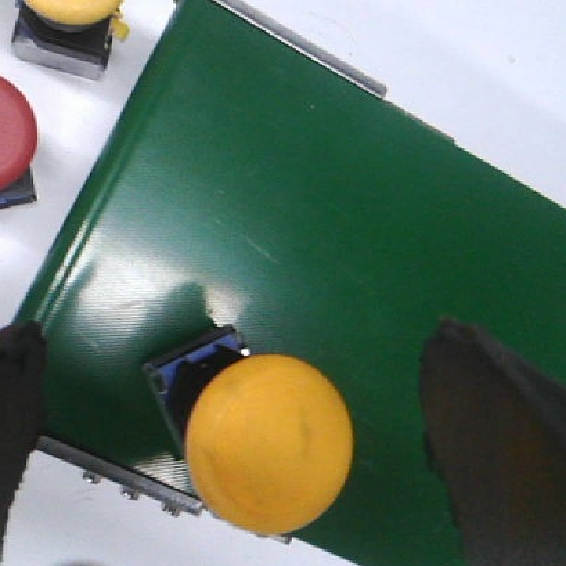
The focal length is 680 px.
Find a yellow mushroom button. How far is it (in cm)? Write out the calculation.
Position in the image: (269, 440)
Edge pixels: (269, 354), (269, 533)
Apparent size = 533 - 354 = 179 px
Actual size ≈ 4.1 cm
Distance = focal length · actual size / apparent size = 680 · 4.1 / 179 = 15.6 cm
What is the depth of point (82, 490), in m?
0.275
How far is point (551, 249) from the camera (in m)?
0.257
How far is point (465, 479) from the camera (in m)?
0.106
